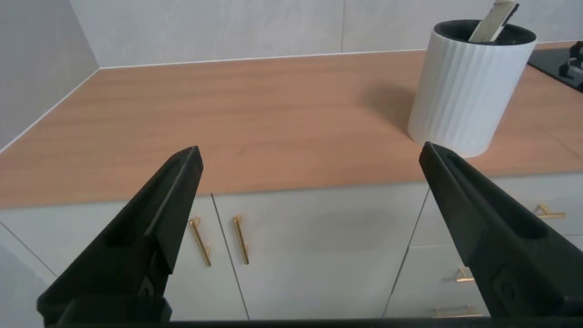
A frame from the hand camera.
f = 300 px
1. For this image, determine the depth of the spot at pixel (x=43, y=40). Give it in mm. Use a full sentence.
The distance from the camera to the spot at pixel (x=43, y=40) is 718 millimeters.
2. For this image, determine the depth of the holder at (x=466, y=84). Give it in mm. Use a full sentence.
The distance from the camera to the holder at (x=466, y=84) is 451 millimeters.
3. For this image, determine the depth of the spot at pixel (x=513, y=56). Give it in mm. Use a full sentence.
The distance from the camera to the spot at pixel (x=513, y=56) is 416 millimeters.
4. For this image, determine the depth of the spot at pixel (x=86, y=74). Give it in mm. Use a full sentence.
The distance from the camera to the spot at pixel (x=86, y=74) is 864 millimeters.
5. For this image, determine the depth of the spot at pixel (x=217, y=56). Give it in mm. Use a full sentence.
The distance from the camera to the spot at pixel (x=217, y=56) is 958 millimeters.
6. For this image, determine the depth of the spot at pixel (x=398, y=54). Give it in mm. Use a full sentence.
The distance from the camera to the spot at pixel (x=398, y=54) is 954 millimeters.
